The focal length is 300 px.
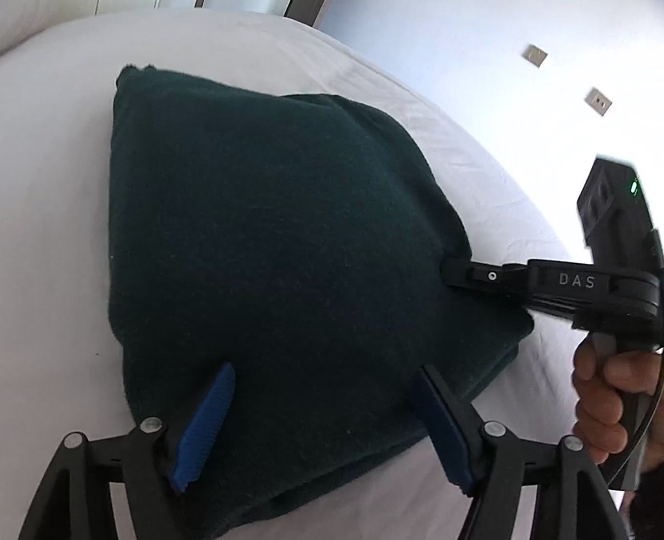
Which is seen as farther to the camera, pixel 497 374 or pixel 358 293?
pixel 497 374

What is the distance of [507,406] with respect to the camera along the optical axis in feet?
0.606

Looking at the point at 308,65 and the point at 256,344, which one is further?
the point at 308,65

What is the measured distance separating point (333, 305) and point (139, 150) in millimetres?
146

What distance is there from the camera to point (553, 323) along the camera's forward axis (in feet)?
0.855

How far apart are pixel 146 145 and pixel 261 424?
164mm

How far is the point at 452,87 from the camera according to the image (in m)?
1.245

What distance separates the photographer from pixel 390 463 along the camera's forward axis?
13.1cm

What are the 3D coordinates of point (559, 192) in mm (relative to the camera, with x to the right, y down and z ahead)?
(981, -345, 989)

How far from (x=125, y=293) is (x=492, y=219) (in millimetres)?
353

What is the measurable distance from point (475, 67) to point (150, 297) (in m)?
1.615

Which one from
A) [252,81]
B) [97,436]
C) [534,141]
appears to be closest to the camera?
[97,436]

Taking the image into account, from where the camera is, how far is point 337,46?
64.5 cm

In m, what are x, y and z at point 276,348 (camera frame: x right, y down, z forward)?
(-0.024, 0.034, 0.123)

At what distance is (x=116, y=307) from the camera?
11.0 cm

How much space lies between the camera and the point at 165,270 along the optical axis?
117 millimetres

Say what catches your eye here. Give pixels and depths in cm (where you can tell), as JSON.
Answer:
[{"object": "smooth white bed", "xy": [21, 194]}, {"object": "dark green garment", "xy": [276, 267], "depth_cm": 13.7}]

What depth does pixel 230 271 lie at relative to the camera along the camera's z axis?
12.8 cm
